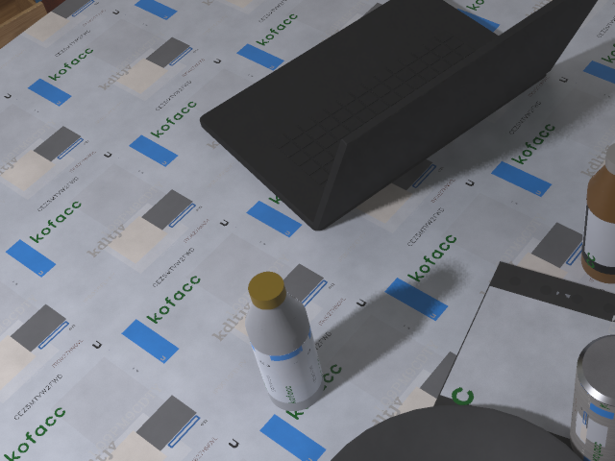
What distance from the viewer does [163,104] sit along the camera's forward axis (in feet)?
4.112

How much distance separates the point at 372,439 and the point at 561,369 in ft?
0.621

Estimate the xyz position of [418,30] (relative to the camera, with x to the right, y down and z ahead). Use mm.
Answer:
(135, -244, 1254)

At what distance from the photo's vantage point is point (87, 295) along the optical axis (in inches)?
42.55

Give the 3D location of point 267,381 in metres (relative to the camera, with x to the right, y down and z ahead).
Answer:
(-0.036, 0.136, 0.931)

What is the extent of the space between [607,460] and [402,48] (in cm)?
58.1

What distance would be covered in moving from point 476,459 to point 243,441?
0.212m

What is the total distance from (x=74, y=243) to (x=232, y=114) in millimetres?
236

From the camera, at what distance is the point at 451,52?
1.220 metres

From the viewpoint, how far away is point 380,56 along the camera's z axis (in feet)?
4.048

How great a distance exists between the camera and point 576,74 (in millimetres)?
1183

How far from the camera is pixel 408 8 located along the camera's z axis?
128.3cm

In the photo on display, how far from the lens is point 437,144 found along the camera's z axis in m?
1.115

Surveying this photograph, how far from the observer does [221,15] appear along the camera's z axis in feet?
4.419

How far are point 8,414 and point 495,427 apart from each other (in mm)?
464

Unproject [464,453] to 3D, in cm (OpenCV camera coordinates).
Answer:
(13.6, 19.4, 89.1)

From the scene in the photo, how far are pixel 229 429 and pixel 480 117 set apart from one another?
17.76 inches

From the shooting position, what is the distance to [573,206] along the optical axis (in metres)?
1.061
